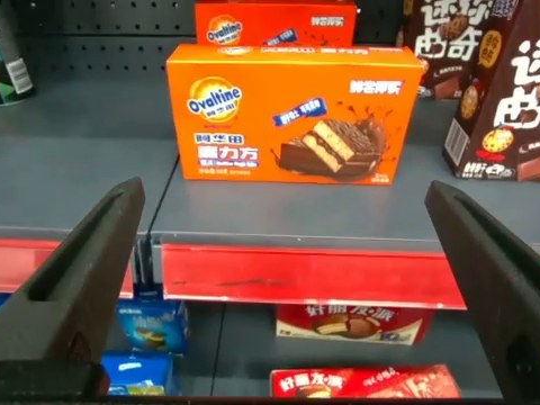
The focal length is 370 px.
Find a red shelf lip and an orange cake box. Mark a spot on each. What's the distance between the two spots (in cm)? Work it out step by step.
Red shelf lip: pixel (212, 273), depth ~ 25.1 cm
Orange cake box: pixel (291, 114), depth ~ 25.7 cm
Difference in the image plane ~ 12.3 cm
Depth difference = 25.7 - 25.1 = 0.6 cm
Distance = sqrt(difference in the image plane**2 + depth difference**2) = sqrt(12.3**2 + 0.6**2) = 12.3 cm
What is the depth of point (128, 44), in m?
0.45
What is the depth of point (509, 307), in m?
0.08
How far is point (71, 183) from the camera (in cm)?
30.1
